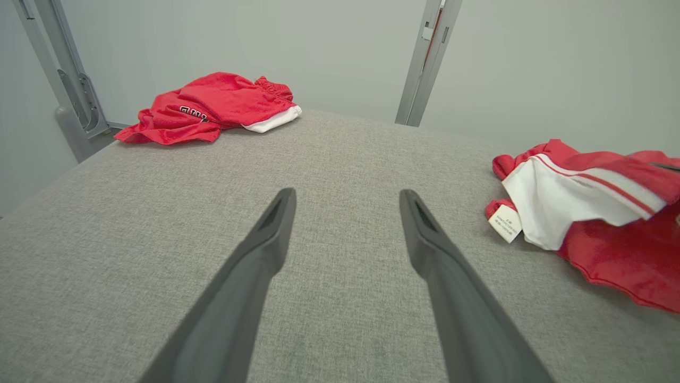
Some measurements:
Prompt: The point at (319, 144) and the point at (116, 90): distance? Give it in cm. Leave out the unit.
Response: 86.2

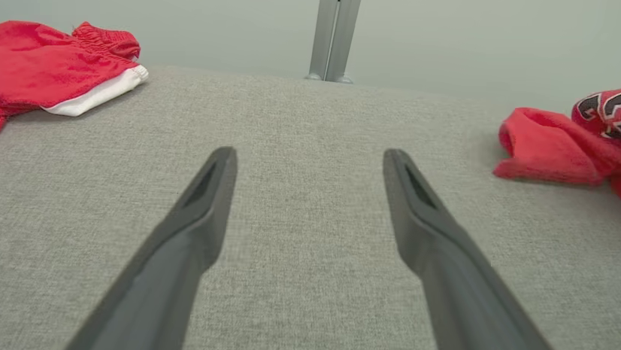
Prompt: The point at (439, 217) and the point at (26, 155): distance? Give it in cm. Leave out the unit.
Response: 28.0

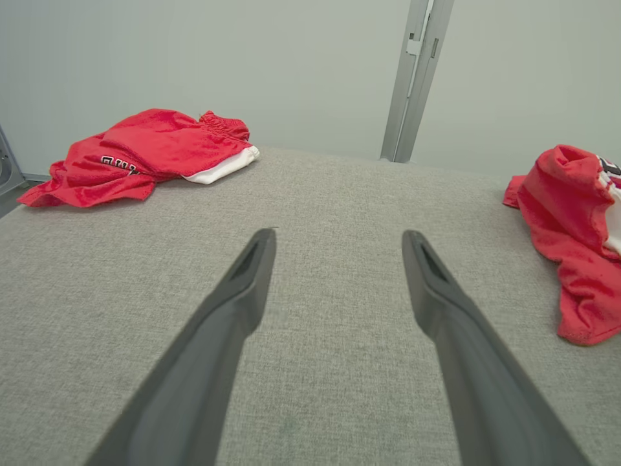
Prompt: The point at (139, 193) and the point at (469, 84): distance? Give it in cm. Leave out the unit.
Response: 64.0

